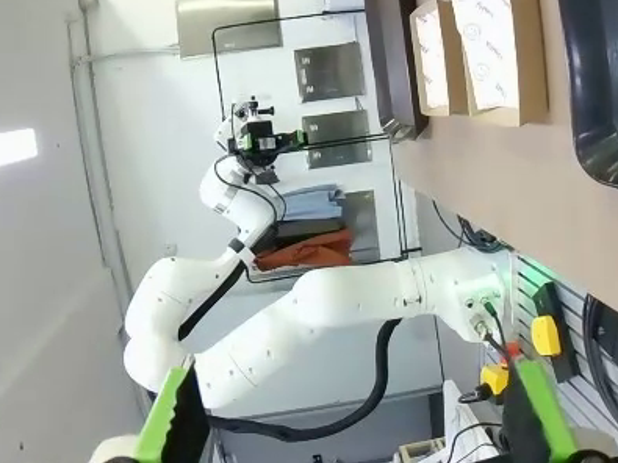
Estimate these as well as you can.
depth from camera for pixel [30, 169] about 3.100m
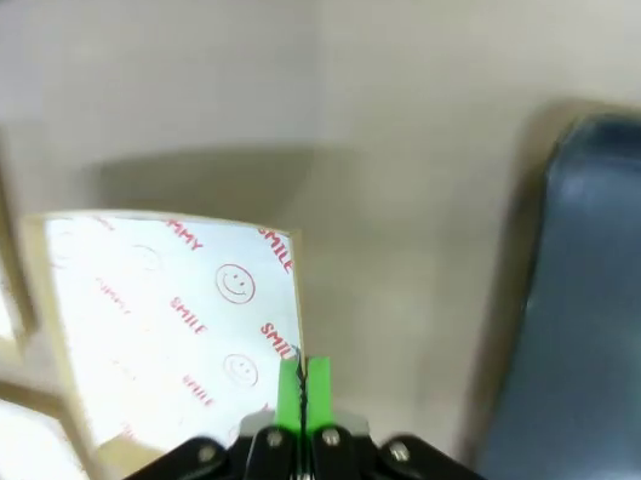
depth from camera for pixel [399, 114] about 0.188m
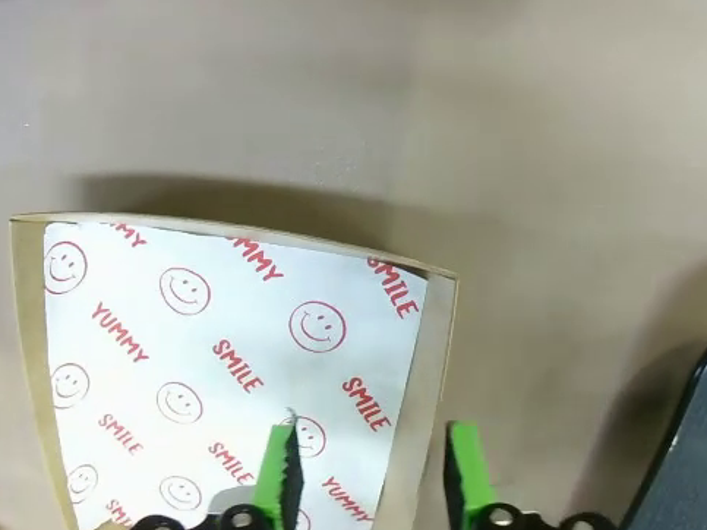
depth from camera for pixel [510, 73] about 0.135m
